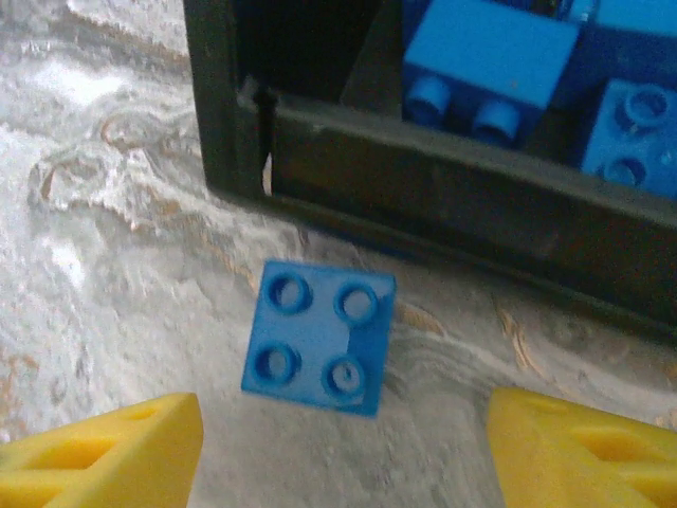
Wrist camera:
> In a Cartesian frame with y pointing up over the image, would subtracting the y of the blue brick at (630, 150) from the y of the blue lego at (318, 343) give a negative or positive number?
negative
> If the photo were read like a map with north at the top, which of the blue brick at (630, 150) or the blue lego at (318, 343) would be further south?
the blue lego
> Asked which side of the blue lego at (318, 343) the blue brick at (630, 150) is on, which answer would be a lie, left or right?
left
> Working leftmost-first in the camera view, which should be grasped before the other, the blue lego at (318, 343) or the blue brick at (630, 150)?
the blue lego
